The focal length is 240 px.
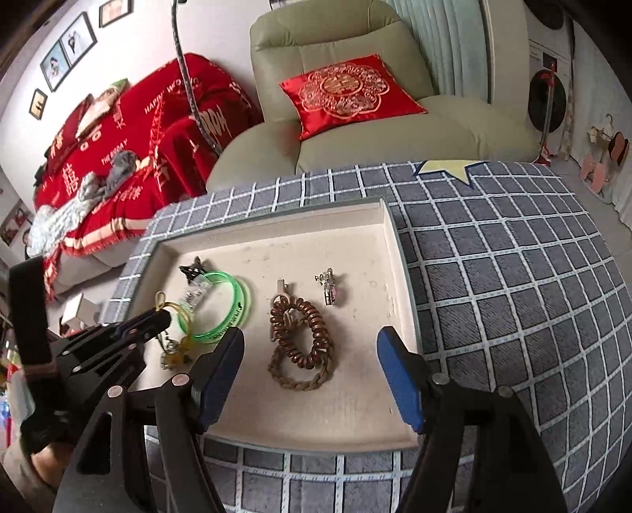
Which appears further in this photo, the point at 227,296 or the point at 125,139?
the point at 125,139

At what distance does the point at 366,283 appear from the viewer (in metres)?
0.207

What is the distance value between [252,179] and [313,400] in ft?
1.604

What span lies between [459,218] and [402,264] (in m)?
0.118

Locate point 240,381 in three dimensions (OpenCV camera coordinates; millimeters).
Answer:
(-56, 92, 180)

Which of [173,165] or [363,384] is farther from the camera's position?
[173,165]

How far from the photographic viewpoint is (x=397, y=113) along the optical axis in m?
0.590

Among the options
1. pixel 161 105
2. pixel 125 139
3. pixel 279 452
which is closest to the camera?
pixel 279 452

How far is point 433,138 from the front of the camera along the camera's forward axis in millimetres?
484

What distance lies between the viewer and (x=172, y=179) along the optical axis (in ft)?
2.369

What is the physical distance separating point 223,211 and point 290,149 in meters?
0.368

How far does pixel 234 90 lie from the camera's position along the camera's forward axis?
102.5 cm

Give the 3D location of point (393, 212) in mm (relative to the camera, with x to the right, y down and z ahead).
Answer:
(92, -63, 252)

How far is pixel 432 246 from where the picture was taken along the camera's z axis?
0.214 m

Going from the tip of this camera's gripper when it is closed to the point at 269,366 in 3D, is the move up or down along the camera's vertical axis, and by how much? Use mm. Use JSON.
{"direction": "down", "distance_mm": 40}

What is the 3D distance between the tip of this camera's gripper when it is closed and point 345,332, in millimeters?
64

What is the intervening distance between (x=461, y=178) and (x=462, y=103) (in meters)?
0.619

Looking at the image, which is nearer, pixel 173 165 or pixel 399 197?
pixel 399 197

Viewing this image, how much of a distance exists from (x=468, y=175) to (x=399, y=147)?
284mm

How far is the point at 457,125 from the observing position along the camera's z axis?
1.637 ft

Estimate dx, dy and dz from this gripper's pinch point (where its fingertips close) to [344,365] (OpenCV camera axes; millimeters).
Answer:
(25, 35, 41)

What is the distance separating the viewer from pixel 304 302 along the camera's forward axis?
19.6 cm

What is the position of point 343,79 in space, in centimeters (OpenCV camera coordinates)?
(11.7, -64.4, 63.1)

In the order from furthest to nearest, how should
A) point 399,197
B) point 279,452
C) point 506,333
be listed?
point 399,197 → point 506,333 → point 279,452

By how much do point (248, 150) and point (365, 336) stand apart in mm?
603

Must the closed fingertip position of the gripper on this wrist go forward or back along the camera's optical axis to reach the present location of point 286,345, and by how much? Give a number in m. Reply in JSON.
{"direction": "forward", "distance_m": 0.050}

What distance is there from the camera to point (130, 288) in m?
0.293
